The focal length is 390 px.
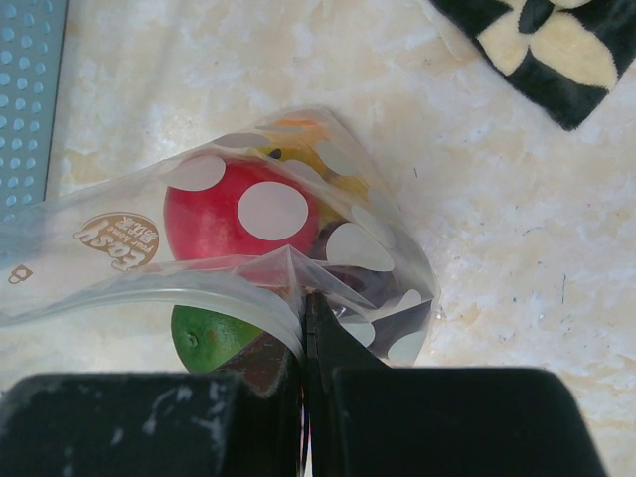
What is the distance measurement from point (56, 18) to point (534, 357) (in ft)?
1.547

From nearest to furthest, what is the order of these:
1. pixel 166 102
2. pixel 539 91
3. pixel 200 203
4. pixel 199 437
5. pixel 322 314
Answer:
pixel 199 437, pixel 322 314, pixel 200 203, pixel 539 91, pixel 166 102

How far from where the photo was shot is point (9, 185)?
296 mm

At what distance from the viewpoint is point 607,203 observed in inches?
11.73

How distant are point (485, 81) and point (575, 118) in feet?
0.226

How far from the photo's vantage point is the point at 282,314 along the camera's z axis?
111mm

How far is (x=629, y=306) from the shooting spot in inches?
12.19

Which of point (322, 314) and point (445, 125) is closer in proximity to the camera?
point (322, 314)

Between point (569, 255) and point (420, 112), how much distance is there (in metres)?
0.164

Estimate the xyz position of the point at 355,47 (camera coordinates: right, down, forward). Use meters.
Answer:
(0.029, -0.148, 0.296)

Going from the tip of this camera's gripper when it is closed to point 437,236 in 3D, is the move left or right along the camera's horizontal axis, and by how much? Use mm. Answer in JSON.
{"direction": "right", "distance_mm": 100}

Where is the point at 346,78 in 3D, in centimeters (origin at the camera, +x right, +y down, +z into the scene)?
(2.2, -12.7, 30.0)

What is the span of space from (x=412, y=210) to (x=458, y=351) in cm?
12.7

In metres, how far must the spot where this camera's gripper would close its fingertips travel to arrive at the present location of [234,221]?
0.046

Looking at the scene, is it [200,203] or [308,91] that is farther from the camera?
[308,91]

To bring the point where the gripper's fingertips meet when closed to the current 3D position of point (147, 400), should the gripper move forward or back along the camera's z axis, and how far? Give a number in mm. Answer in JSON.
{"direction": "back", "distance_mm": 117}

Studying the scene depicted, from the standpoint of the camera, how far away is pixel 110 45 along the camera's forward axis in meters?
0.312

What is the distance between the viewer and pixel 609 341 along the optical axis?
316mm

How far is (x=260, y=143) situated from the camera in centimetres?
21.1

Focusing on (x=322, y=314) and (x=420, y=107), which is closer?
(x=322, y=314)

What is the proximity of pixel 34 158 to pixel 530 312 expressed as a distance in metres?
0.425

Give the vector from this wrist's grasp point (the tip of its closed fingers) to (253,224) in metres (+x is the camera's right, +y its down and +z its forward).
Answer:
(-0.023, -0.028, 0.017)

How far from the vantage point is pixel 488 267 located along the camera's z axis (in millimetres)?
315

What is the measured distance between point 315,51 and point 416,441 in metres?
0.314

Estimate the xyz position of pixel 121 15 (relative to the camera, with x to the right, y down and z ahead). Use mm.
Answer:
(-157, -181, 308)

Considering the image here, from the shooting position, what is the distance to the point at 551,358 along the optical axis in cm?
32.3

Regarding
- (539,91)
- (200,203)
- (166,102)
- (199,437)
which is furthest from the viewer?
(166,102)
